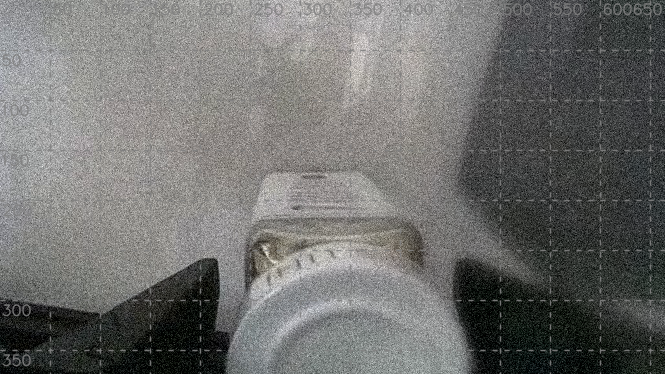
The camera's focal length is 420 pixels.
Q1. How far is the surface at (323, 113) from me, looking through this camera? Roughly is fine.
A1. 0.17 meters

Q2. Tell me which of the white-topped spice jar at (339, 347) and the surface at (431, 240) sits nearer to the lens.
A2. The white-topped spice jar at (339, 347)

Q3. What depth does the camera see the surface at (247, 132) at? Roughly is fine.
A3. 0.17 meters

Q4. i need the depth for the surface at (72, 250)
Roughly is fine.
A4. 0.17 meters

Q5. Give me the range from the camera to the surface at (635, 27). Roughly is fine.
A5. 0.17 meters

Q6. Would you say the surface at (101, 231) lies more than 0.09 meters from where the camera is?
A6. Yes

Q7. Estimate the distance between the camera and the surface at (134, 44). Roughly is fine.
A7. 0.16 meters

